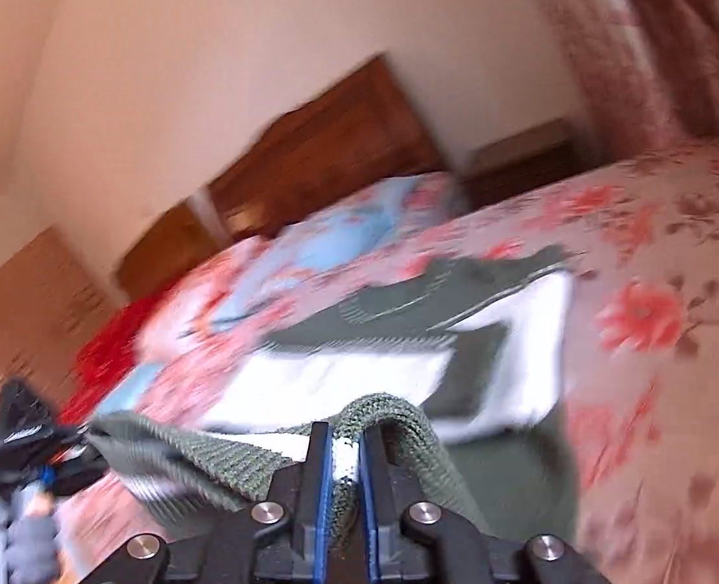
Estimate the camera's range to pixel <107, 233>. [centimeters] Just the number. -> 331.3
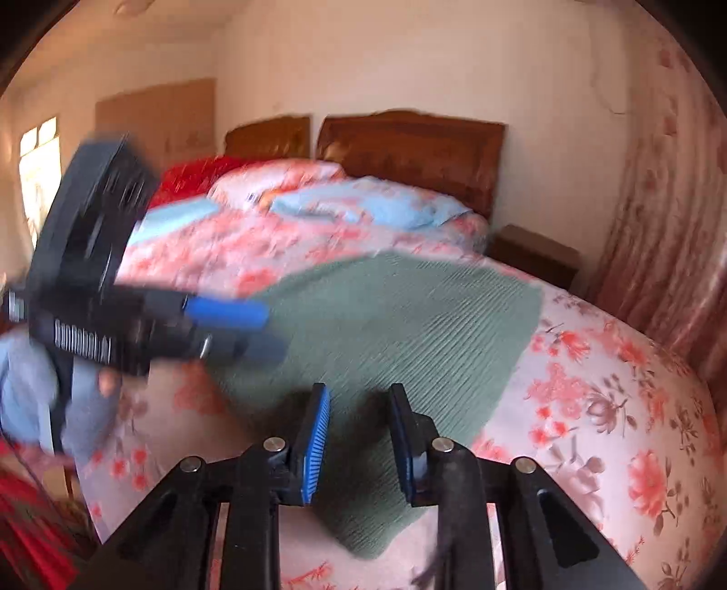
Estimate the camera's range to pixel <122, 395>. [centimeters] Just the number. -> 18.8
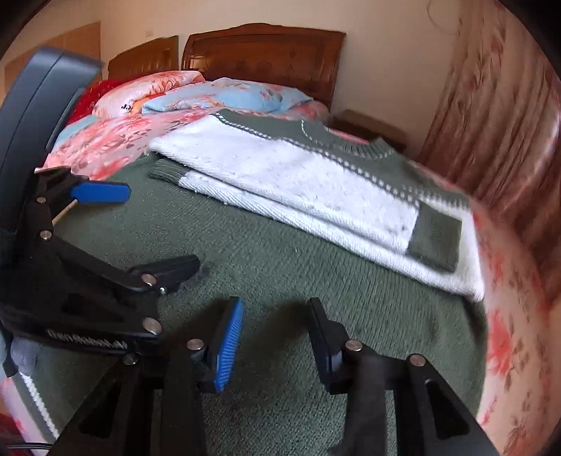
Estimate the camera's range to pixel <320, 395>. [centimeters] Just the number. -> 8.8
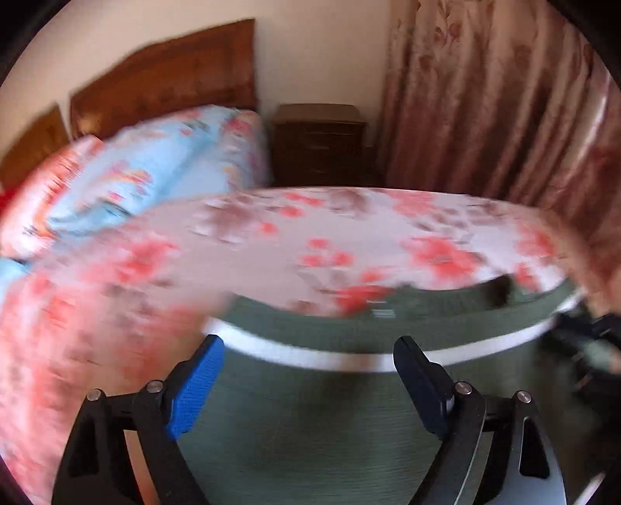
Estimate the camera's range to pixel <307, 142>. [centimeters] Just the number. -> 107.8
